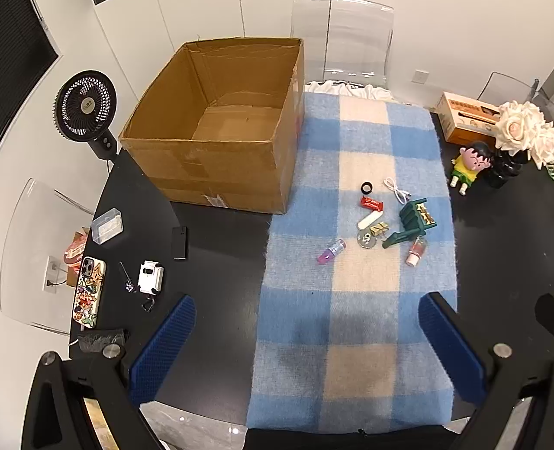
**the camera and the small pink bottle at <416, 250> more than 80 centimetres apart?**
no

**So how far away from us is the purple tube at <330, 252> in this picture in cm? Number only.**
47.4

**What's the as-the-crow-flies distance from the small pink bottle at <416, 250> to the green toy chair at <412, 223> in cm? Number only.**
5.4

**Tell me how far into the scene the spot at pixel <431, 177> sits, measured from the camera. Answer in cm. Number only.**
53.1

